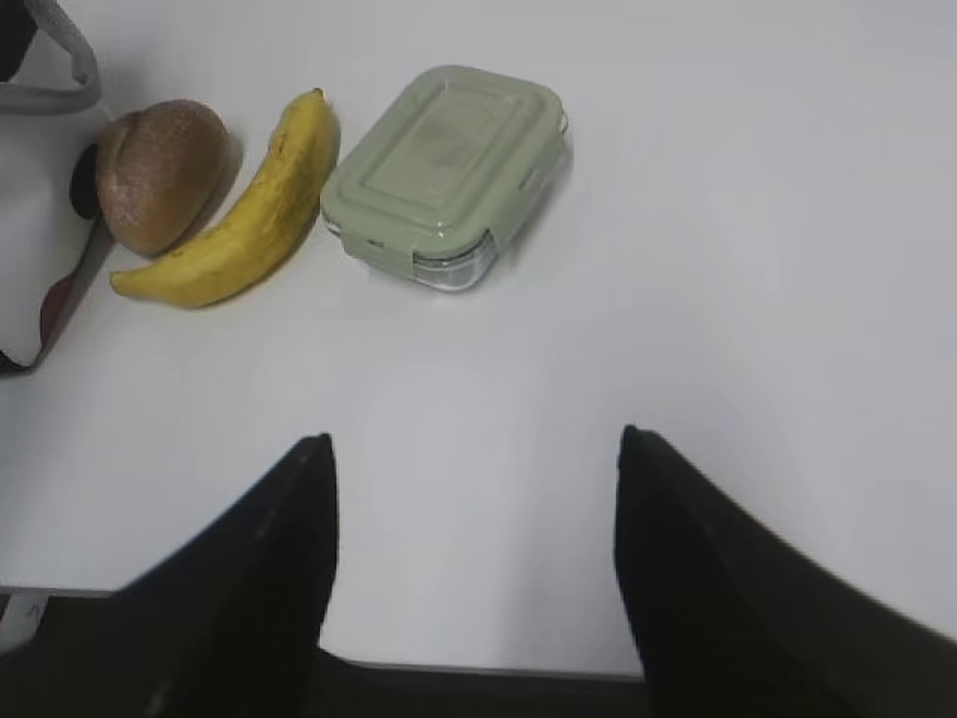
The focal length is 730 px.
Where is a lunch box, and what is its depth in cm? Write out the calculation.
Location: (444, 150)
Endpoints: (377, 268), (518, 80)
Apparent size = √((518 − 377)² + (268 − 80)²) = 235 px
Actual size ≈ 14.0 cm
Distance from the camera = focal length × actual size / apparent size = 730 × 14.0 / 235 = 43.5 cm
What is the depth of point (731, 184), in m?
0.443
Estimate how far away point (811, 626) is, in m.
0.068
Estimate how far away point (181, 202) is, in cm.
44.6
